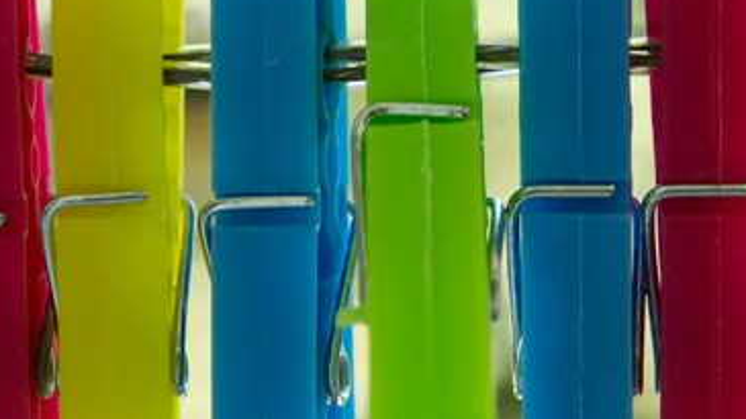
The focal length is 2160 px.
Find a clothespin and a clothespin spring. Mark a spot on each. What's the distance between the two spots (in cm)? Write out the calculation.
Clothespin: pixel (424, 266), depth ≈ 21.9 cm
Clothespin spring: pixel (516, 252), depth ≈ 22.5 cm
Offset across the image ≈ 1.0 cm
Depth offset = 22.5 - 21.9 = 0.6 cm
Straight-line distance = sqrt(offset across the image^2 + depth offset^2) = sqrt(1.0^2 + 0.6^2) = 1.2 cm
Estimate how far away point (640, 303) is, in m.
0.224
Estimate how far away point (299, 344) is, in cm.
22.1
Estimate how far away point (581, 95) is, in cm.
21.8
